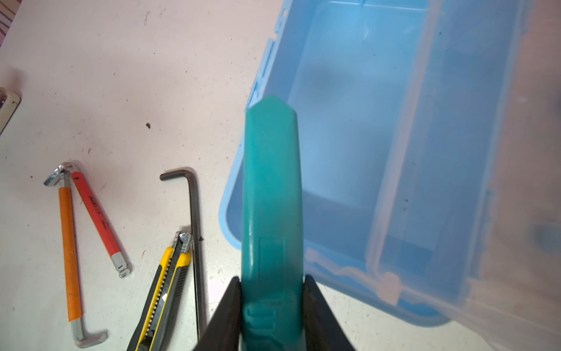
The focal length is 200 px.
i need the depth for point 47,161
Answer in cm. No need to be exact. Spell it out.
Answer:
Twenty-nine centimetres.
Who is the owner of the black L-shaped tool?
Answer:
The photo cannot tell
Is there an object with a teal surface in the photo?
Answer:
Yes, a teal object is visible.
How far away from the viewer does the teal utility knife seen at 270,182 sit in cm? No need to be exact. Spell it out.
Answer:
Nine centimetres.
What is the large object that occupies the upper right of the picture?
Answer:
A light blue plastic bin
